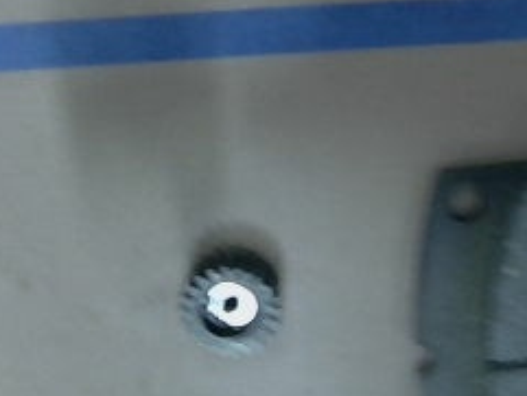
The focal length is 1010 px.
The physical width of the small dark toothed bearing gear comes out to 2.3 cm.
The photo places the small dark toothed bearing gear at a depth of 23.9 cm.
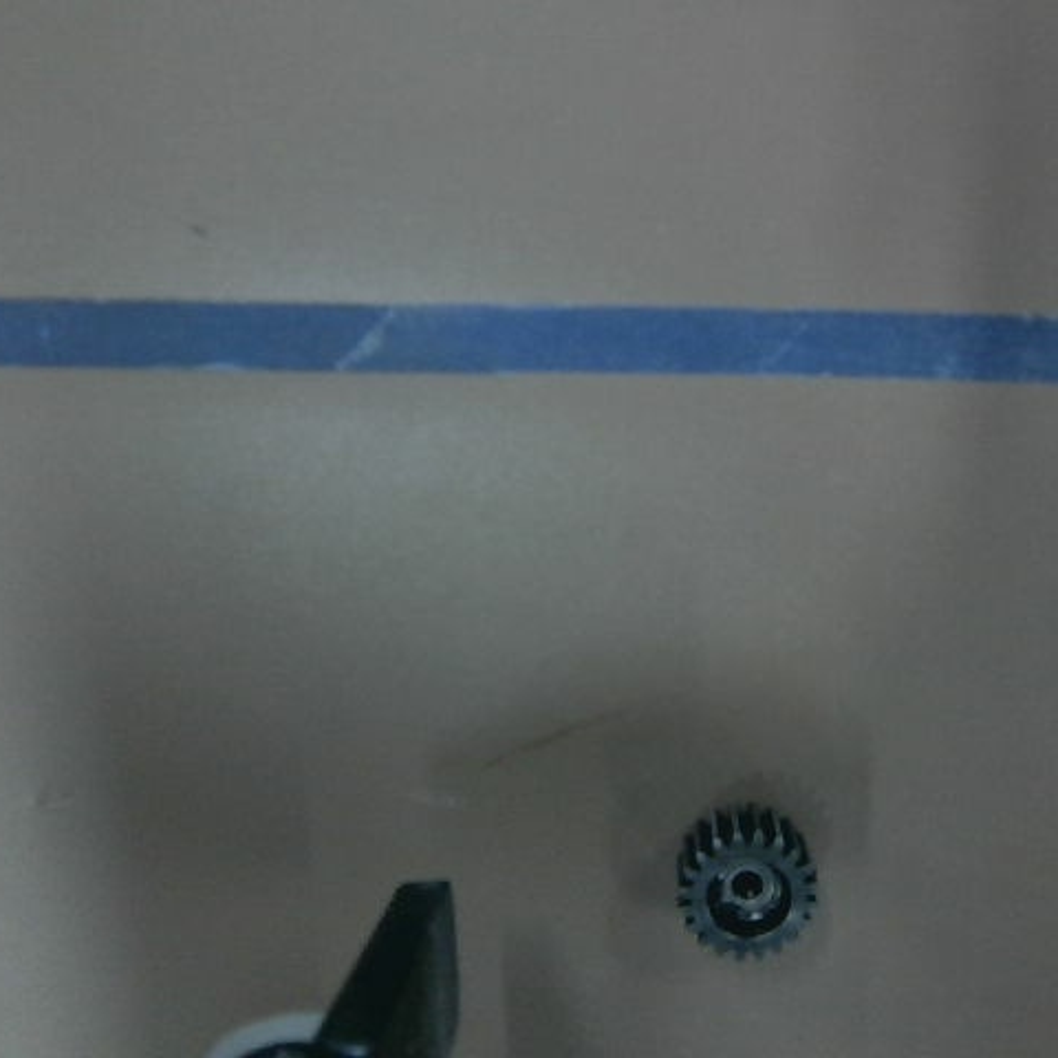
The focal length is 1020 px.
The photo places the small dark toothed bearing gear at a depth of 15.8 cm.
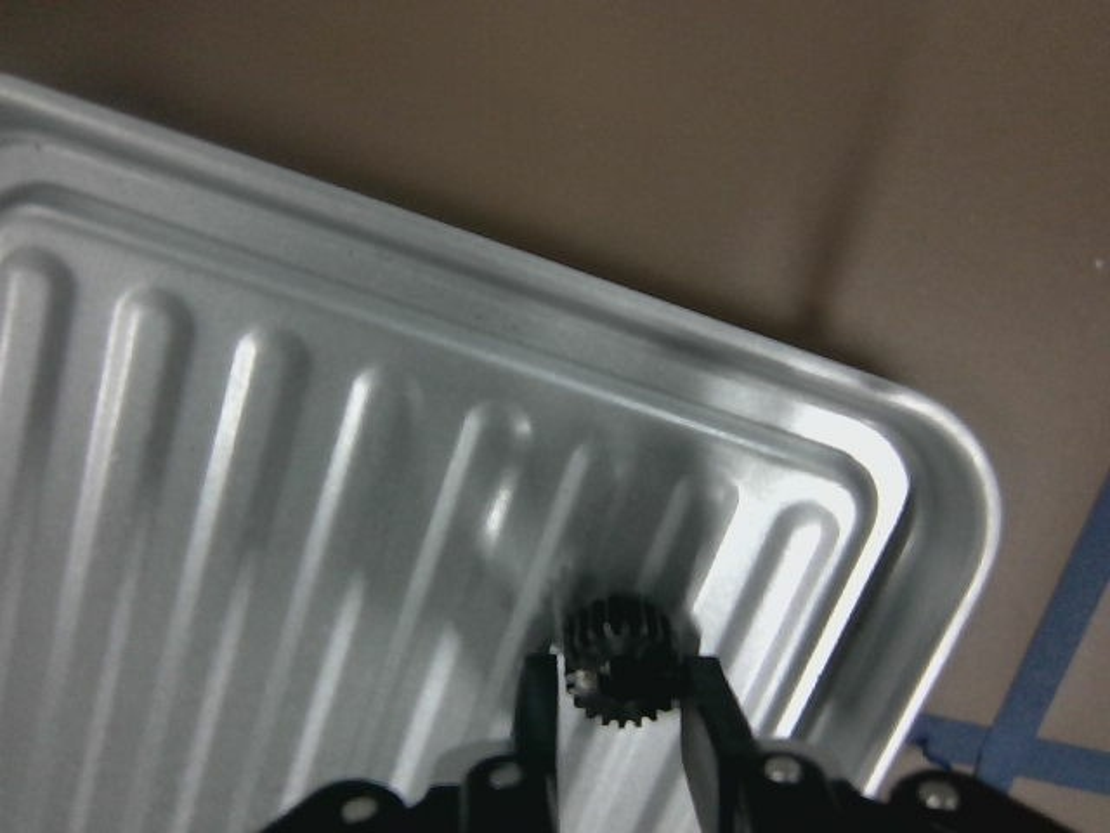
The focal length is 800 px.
The photo places the small dark toothed bearing gear at a depth of 14.3 cm.
